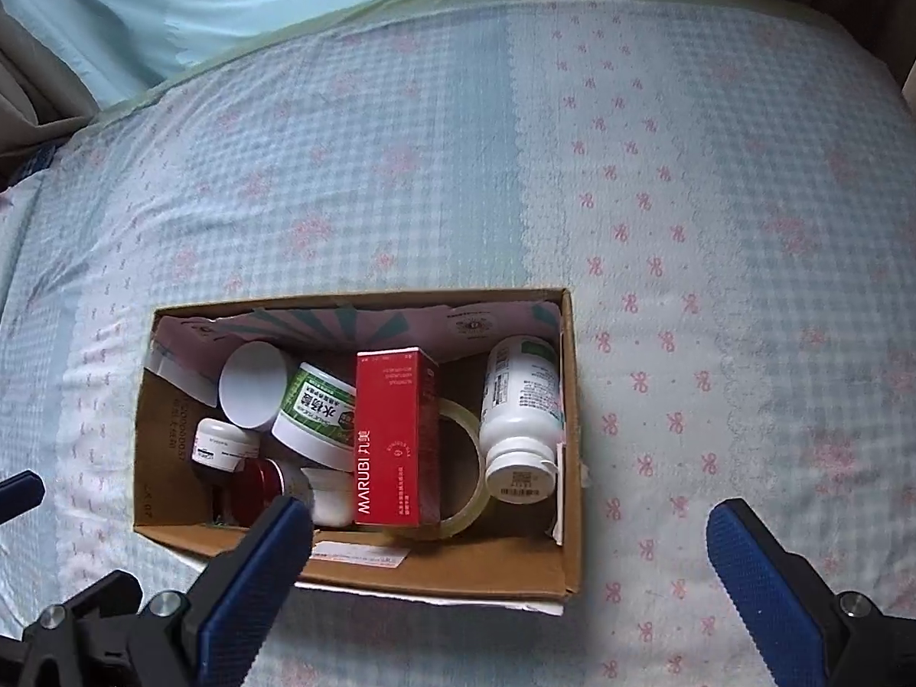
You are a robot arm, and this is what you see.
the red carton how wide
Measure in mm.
49 millimetres
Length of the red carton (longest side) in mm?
104 millimetres
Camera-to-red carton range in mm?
271 millimetres
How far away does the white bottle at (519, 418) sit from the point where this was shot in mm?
259 millimetres
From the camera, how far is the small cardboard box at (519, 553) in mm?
275 millimetres
